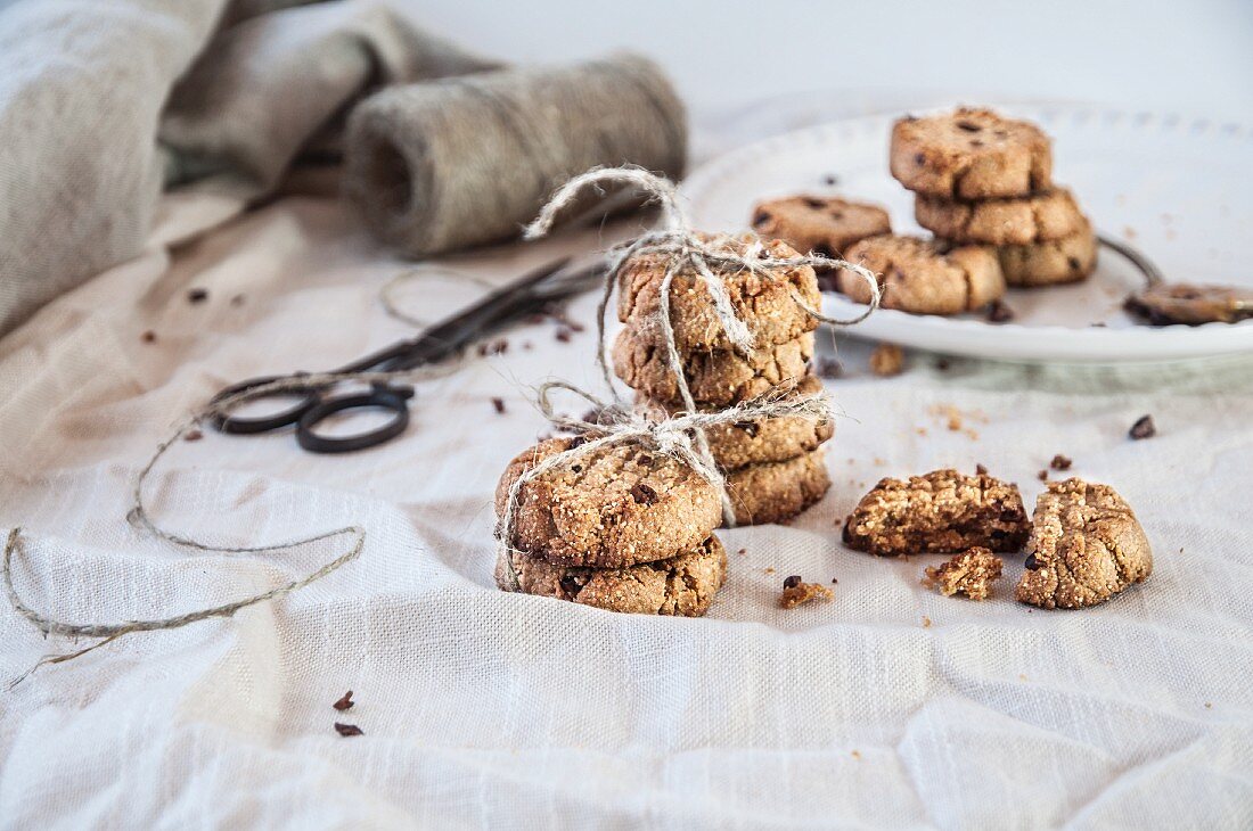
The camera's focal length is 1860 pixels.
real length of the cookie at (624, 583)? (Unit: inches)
2.1 in
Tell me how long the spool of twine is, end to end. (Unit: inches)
5.0 in
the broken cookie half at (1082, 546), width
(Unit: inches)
1.3 in
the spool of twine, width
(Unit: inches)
2.4 in
